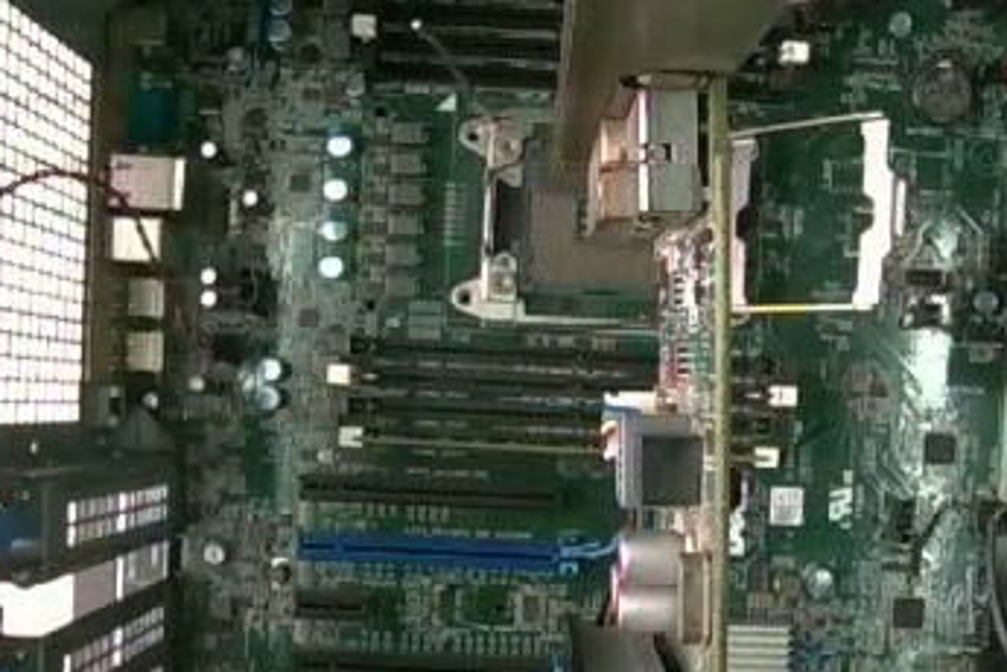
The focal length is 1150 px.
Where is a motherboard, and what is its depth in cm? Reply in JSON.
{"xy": [392, 340], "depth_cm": 39.3}
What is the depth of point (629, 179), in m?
0.14
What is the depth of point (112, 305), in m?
0.38
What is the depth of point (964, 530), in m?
0.40
